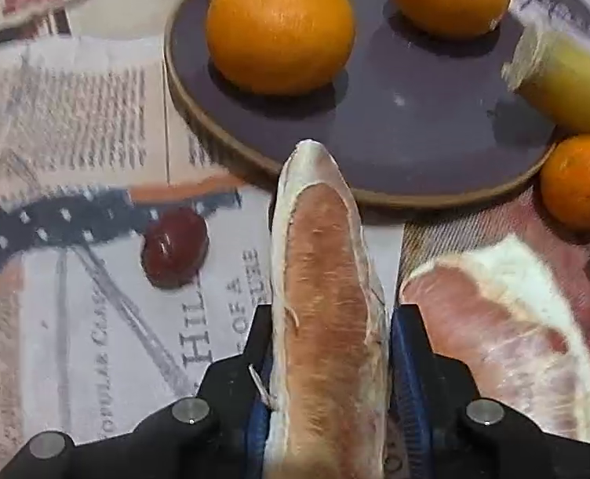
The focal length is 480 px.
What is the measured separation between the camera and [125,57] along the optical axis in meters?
0.211

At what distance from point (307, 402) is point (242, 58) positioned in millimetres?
133

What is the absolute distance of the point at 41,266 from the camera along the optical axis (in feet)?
0.477

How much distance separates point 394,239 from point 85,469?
5.08 inches

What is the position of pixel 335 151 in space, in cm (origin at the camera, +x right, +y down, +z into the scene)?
(1.6, -3.5, 18.9)

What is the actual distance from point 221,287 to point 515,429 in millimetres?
104

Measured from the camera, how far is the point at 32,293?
140 millimetres

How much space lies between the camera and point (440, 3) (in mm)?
209

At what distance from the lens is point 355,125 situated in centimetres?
20.0

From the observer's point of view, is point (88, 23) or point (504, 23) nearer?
point (88, 23)

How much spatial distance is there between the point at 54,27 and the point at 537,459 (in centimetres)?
26.1

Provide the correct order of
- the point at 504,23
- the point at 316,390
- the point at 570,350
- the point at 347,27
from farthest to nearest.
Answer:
the point at 504,23 → the point at 347,27 → the point at 570,350 → the point at 316,390

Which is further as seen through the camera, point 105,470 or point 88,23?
point 88,23

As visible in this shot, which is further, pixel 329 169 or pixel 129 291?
pixel 129 291

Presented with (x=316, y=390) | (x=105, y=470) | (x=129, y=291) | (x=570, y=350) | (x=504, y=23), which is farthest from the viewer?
(x=504, y=23)

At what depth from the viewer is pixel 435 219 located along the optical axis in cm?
17.5

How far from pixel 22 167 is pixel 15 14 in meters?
0.122

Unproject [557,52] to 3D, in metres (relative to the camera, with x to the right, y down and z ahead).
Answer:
(0.103, -0.073, 0.160)

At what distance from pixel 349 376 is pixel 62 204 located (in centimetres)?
12.0

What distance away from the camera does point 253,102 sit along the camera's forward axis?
0.196m

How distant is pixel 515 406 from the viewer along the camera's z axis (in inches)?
4.78

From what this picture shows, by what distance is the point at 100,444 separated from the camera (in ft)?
0.249

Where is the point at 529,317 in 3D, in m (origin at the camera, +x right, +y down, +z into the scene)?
(0.073, 0.026, 0.138)
